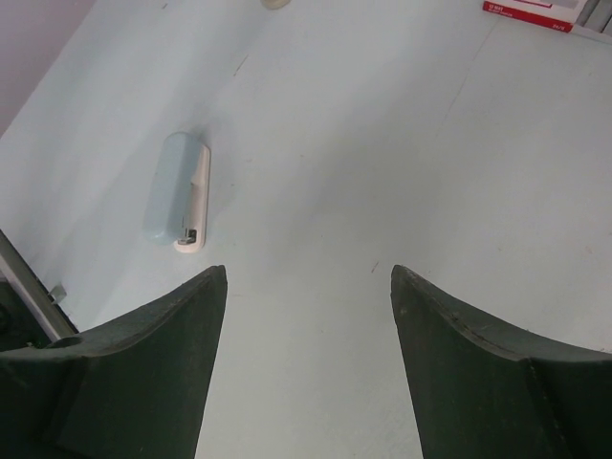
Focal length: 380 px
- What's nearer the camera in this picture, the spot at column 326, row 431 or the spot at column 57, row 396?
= spot at column 57, row 396
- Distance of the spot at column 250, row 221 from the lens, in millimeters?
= 335
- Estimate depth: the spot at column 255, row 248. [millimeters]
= 328
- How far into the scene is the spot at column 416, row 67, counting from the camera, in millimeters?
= 311
